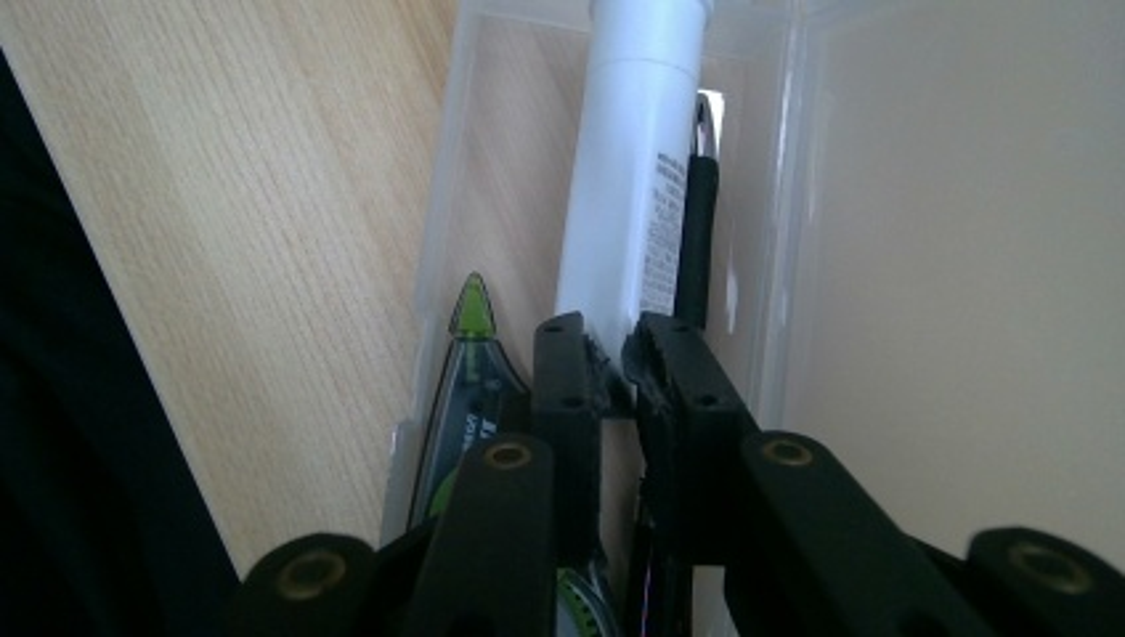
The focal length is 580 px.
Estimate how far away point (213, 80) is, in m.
0.130
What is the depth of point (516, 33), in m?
0.137
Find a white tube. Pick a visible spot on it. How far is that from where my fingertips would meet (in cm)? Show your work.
Where the fingertips would meet: pixel (607, 351), depth ≈ 11.2 cm
White tube: pixel (646, 46), depth ≈ 9.5 cm
Ahead = object depth − fingertip depth = 9.5 − 11.2 = -1.7 cm
Right of the fingertips ≈ 0.5 cm
Down from the fingertips ≈ -5.1 cm
Total distance = √(ahead² + right² + down²) = √((-1.7)² + 0.5² + (-5.1)²) = 5.4 cm
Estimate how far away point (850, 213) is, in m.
0.143
